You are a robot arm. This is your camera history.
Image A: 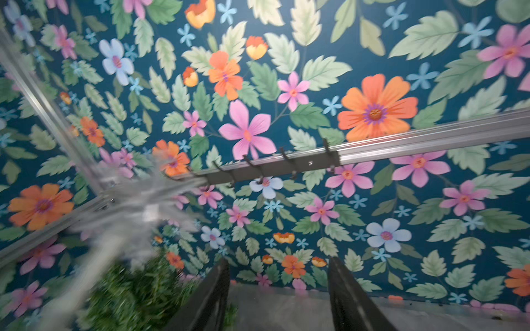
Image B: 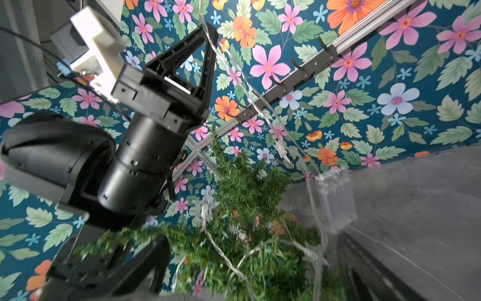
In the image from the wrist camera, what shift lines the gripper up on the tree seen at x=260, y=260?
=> 13mm right and 105mm down, then it's aligned.
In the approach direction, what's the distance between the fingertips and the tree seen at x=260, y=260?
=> 54mm more.
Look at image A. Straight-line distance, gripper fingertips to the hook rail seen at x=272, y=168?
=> Around 291mm, I'd say.
